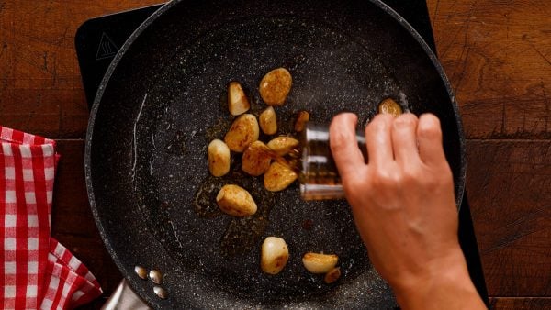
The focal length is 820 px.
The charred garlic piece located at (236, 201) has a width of 0.022 metres.
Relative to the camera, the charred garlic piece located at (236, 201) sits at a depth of 0.597 metres.
